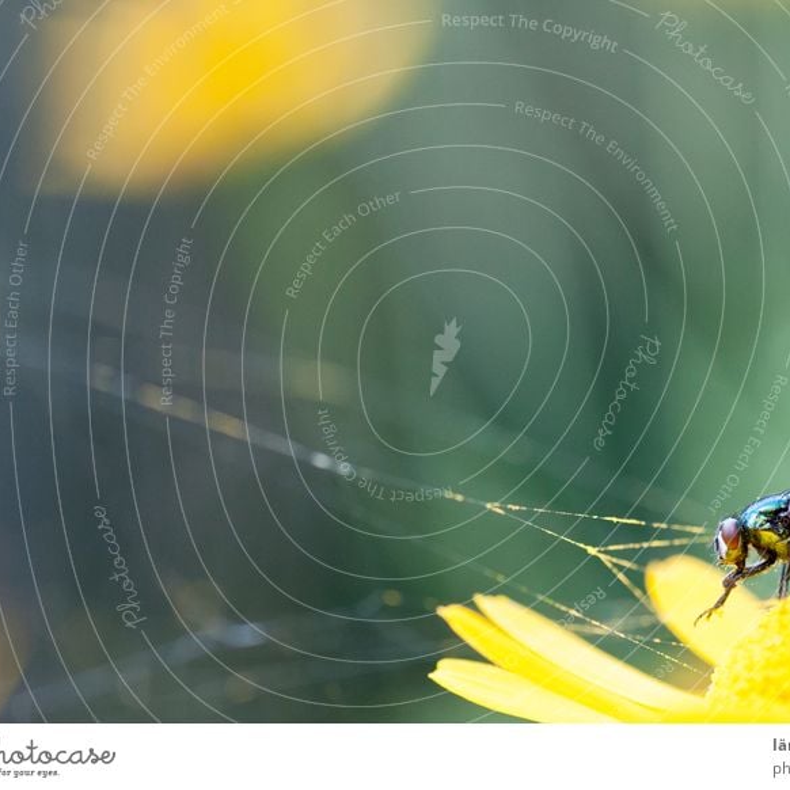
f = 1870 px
(1) Depth to the yellow petal at (582, 656), please. [cm]
Solution: 8.2
